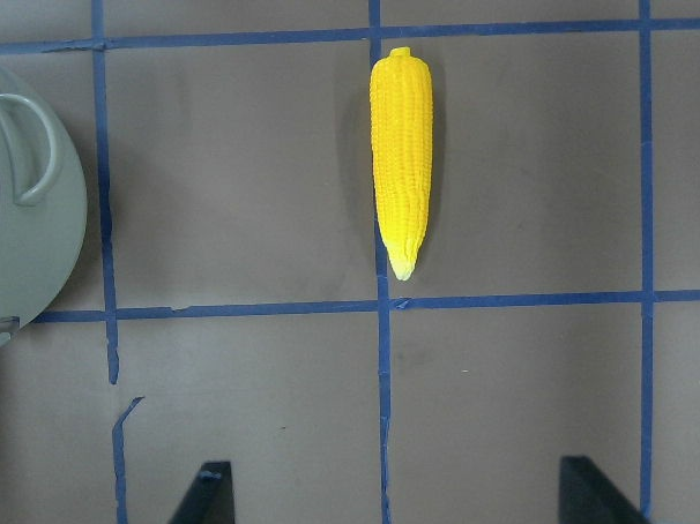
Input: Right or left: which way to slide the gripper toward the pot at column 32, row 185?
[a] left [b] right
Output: a
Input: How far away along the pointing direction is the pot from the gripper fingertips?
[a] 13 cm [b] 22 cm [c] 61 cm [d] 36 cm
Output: b
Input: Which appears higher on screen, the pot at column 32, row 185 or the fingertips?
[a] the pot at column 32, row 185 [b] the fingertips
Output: a
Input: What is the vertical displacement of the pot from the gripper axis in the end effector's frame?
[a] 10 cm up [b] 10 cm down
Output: a
